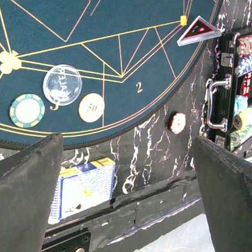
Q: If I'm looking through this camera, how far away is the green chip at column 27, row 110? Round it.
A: About 30 centimetres.
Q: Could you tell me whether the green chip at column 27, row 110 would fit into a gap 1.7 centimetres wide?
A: No.
